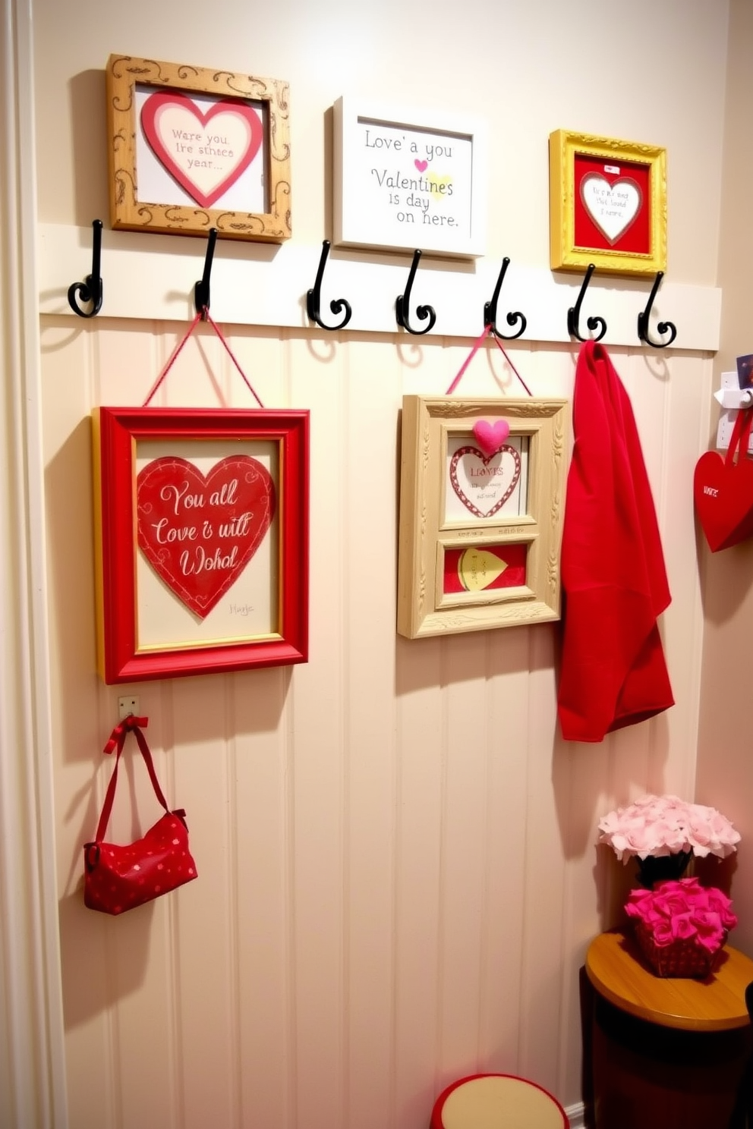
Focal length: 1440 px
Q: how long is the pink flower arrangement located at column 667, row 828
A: 0.21 m
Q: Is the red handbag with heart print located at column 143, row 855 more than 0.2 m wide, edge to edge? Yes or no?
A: no
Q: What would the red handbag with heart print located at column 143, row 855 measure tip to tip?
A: 0.23 m
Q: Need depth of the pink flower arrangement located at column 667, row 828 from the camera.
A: 2.10 m
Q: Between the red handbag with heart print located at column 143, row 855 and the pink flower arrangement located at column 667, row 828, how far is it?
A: 0.80 m
